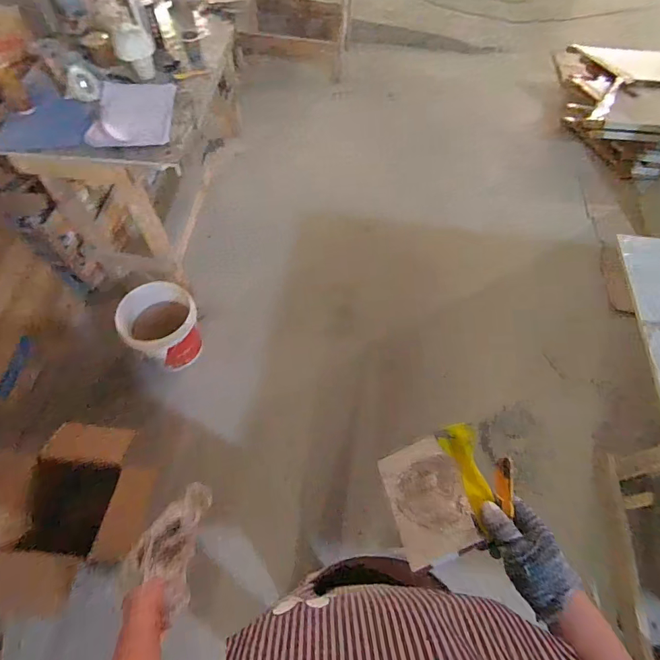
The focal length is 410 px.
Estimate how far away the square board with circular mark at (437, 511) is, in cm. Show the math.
Opposite edges: (407, 445), (447, 560)
True span: about 16.0 cm
Span in the image = sqrt((447 - 407)^2 + (560 - 445)^2) = 122 px
Distance from the camera = focal length * true span / span in the image = 410 * 16.0 / 122 = 53.8 cm
